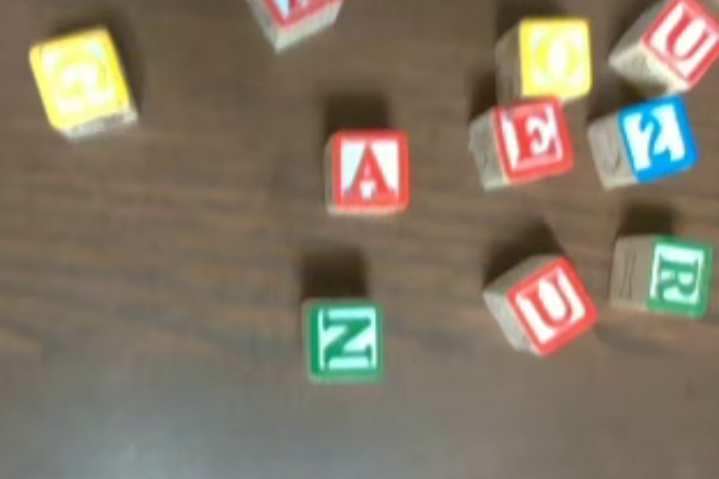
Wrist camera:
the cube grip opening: 3.3 centimeters
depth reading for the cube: 29.2 centimeters
